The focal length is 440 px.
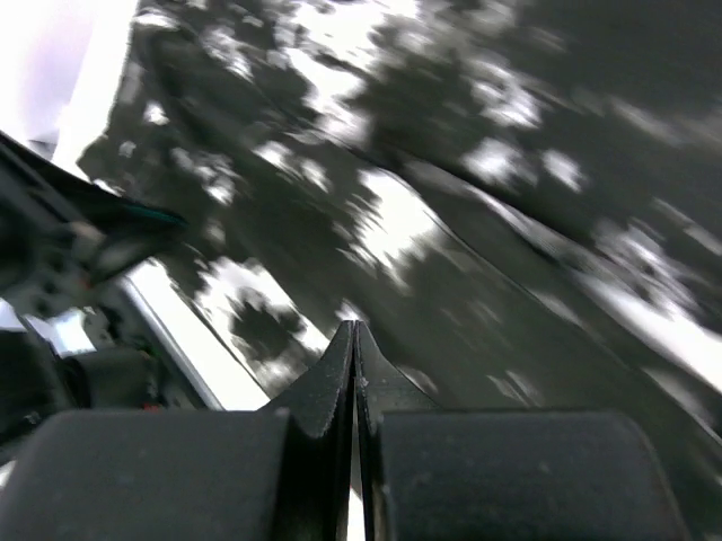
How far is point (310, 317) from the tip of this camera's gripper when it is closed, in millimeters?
146

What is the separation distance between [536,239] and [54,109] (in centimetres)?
51.7

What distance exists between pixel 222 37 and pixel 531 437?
351mm

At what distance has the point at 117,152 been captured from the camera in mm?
404

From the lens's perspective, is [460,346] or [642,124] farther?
[460,346]

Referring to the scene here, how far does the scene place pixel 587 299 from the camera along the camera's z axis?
209 millimetres

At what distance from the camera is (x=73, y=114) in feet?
1.481

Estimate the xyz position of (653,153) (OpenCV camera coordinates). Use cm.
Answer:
(13.2, -5.3, 19.6)

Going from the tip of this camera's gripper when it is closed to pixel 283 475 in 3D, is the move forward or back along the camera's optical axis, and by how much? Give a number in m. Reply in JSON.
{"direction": "back", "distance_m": 0.113}

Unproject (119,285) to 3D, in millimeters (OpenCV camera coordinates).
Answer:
(-223, 13, 407)

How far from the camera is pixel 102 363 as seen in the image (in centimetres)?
34.8

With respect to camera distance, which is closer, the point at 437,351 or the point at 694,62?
the point at 694,62

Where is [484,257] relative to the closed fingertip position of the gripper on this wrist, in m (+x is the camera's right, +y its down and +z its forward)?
(0.068, -0.028, 0.083)

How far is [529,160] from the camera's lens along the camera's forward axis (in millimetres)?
221

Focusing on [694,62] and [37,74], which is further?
[37,74]

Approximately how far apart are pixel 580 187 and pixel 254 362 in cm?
24.2

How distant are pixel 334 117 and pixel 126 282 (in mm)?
261

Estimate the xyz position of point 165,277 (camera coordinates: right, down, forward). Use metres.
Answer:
(-0.165, 0.005, 0.374)

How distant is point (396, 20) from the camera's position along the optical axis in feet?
0.816

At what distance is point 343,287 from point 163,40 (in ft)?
0.869

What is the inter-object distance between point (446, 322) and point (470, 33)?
6.12 inches

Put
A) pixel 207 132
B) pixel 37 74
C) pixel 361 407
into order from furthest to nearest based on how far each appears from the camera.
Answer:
pixel 37 74 > pixel 207 132 > pixel 361 407

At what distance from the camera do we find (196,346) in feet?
1.179

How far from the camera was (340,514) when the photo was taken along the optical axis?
0.214ft

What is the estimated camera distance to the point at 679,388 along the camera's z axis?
193mm

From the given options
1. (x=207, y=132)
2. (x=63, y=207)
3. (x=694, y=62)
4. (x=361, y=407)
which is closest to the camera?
(x=361, y=407)

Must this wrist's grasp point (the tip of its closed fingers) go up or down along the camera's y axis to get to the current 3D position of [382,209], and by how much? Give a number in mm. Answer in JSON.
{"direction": "up", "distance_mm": 57}
